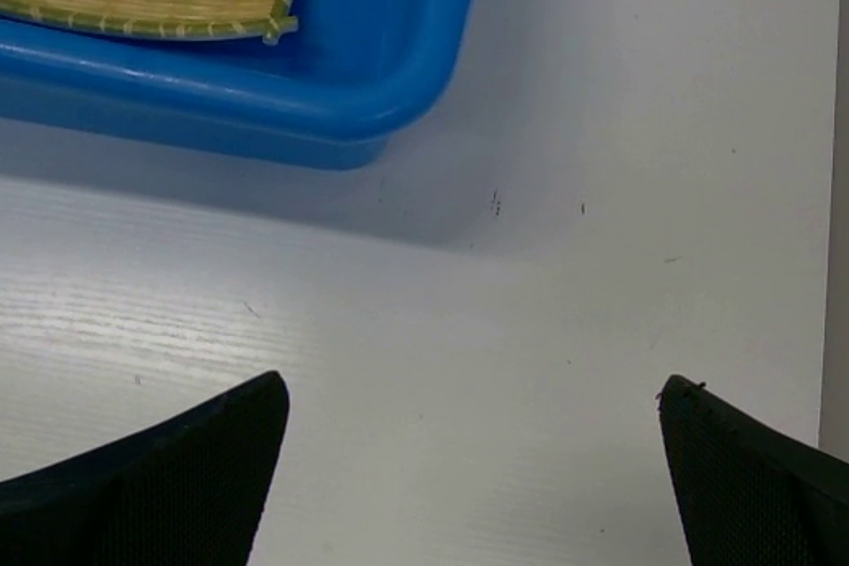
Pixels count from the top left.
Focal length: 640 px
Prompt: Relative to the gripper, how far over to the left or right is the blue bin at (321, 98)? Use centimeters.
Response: Left 6.3 centimeters

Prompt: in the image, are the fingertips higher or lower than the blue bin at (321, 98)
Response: Lower

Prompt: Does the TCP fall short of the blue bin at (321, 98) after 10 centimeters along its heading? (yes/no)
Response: Yes

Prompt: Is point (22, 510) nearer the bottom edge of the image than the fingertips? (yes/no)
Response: Yes

